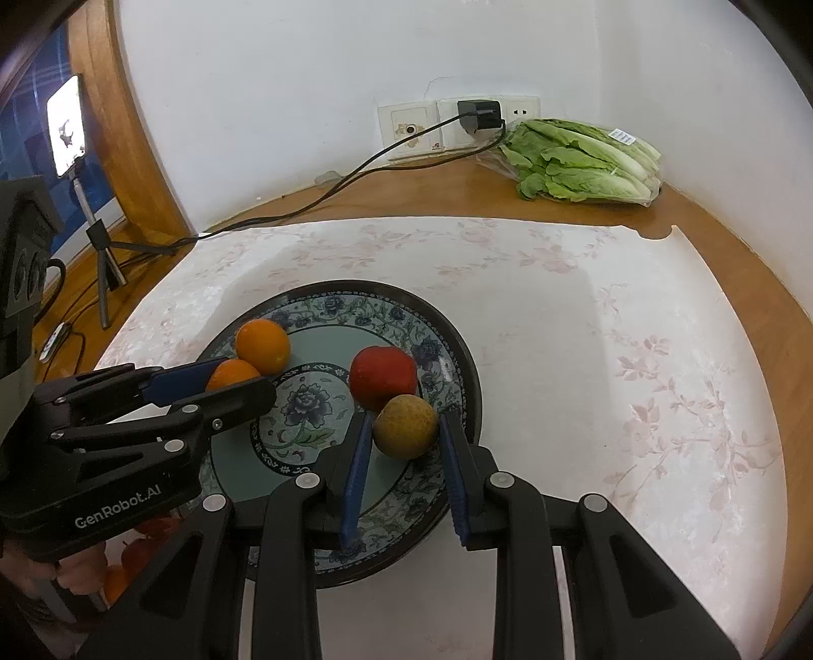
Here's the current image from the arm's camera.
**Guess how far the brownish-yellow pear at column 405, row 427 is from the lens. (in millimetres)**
115 mm

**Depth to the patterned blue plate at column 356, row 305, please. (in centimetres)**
19.4 cm

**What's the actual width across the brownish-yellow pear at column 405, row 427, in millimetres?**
25 mm

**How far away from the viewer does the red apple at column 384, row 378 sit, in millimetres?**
133 mm

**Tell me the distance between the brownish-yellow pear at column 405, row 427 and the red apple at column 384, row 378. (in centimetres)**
2.6 cm

